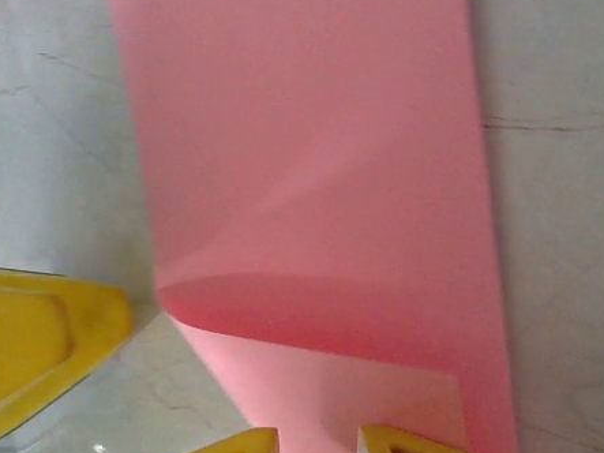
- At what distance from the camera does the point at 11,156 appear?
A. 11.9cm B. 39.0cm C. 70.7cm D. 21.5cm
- D. 21.5cm
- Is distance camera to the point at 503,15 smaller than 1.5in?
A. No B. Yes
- A. No
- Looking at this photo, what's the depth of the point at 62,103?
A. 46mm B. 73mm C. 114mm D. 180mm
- D. 180mm
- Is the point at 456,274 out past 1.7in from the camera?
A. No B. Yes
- B. Yes
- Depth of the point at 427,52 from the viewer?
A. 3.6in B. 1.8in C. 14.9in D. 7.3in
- A. 3.6in
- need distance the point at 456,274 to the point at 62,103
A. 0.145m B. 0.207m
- A. 0.145m
